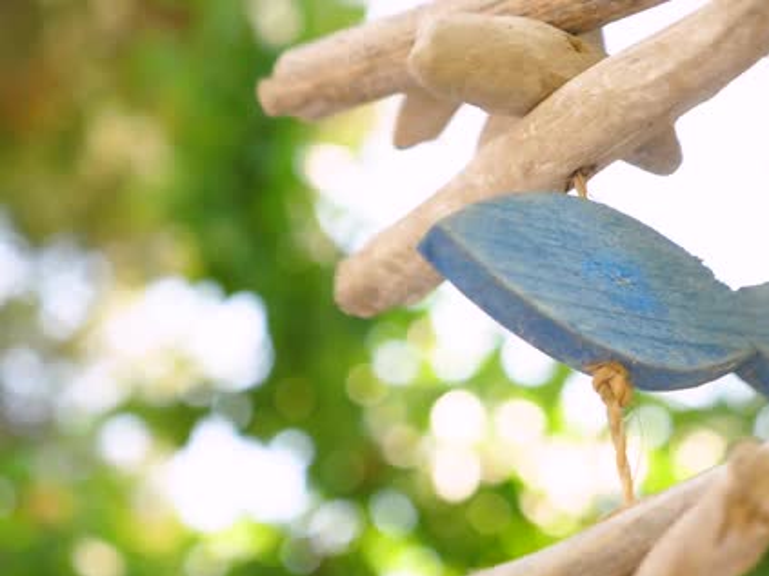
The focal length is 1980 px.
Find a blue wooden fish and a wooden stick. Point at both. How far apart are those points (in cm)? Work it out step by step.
Blue wooden fish: pixel (629, 298), depth: about 42.0 cm
Wooden stick: pixel (515, 73), depth: about 44.6 cm
Gap in the image plane: about 5.6 cm
Depth gap = 44.6 - 42.0 = 2.6 cm
Distance = sqrt(gap in the image plane^2 + depth gap^2) = sqrt(5.6^2 + 2.6^2) = 6.2 cm
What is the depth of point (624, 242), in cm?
42.9
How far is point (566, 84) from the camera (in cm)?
44.7
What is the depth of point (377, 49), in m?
0.479
